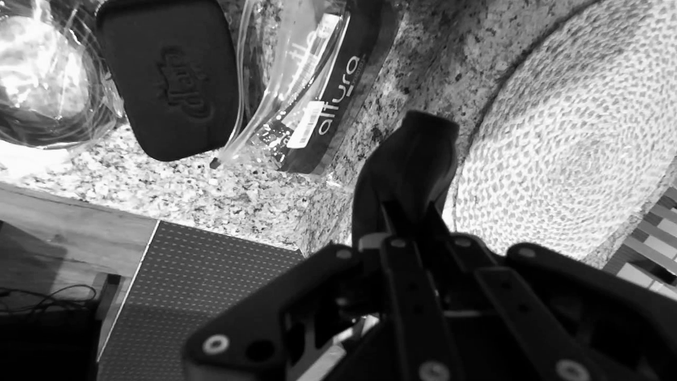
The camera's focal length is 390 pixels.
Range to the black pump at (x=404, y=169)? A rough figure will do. Depth: 16 cm.
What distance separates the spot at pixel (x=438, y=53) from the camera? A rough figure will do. Somewhere near 36 cm.
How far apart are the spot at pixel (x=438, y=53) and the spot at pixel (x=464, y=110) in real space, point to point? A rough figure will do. Roughly 6 cm in a straight line.
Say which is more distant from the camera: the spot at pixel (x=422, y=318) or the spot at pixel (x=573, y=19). The spot at pixel (x=573, y=19), I'd say.
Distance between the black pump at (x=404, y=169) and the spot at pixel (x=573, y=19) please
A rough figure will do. 32 cm
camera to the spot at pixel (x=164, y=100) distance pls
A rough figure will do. 32 cm.
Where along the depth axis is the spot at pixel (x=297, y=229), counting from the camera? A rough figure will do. Around 50 cm.
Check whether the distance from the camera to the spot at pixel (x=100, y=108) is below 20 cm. no
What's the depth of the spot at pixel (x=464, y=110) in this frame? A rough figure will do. Depth: 37 cm.
